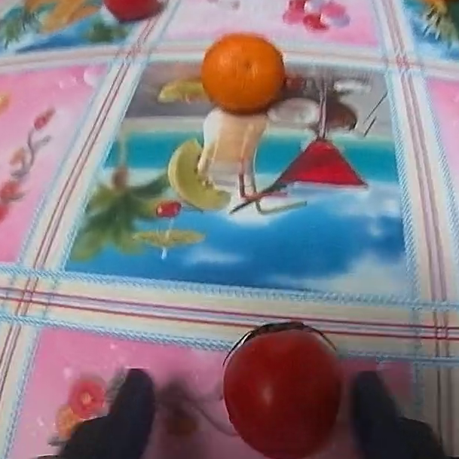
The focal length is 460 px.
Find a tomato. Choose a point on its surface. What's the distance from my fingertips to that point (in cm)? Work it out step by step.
Where the fingertips would meet: pixel (251, 386), depth: about 12.9 cm
Tomato: pixel (282, 397), depth: about 10.6 cm
Forward = object depth - fingertip depth = 10.6 - 12.9 = -2.3 cm
Right of the fingertips: about 0.7 cm
Down from the fingertips: about -0.4 cm
Straight-line distance = sqrt(forward^2 + right^2 + down^2) = sqrt((-2.3)^2 + 0.7^2 + (-0.4)^2) = 2.4 cm
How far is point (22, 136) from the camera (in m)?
0.201
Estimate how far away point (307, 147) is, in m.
0.184
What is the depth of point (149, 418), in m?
0.112
